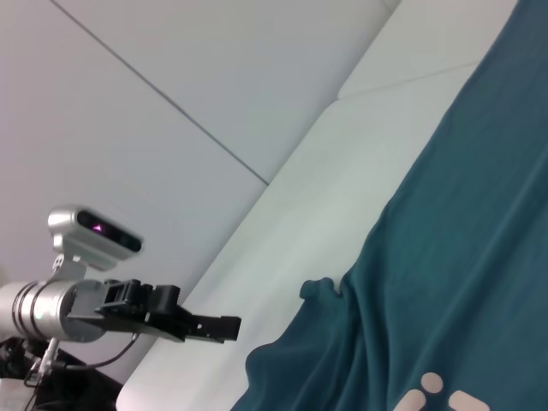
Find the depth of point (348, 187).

65.6 cm

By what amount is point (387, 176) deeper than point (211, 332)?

9.9 cm

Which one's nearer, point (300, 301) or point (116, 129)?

Point (300, 301)

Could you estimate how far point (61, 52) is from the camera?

80.5 cm

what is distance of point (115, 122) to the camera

84.5 cm

